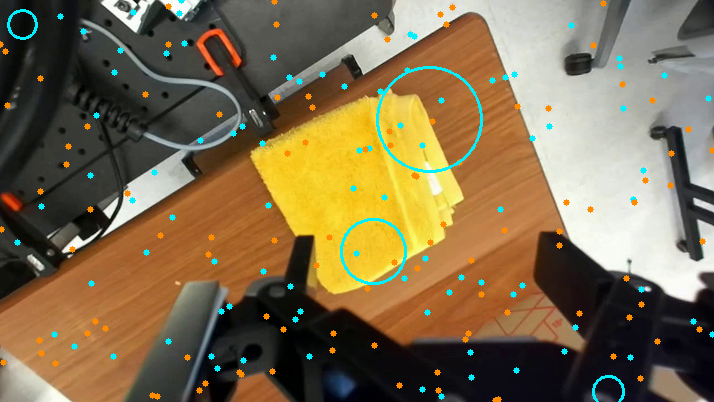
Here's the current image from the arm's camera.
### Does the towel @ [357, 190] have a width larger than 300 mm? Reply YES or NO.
NO

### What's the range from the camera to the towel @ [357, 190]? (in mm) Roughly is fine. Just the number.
414

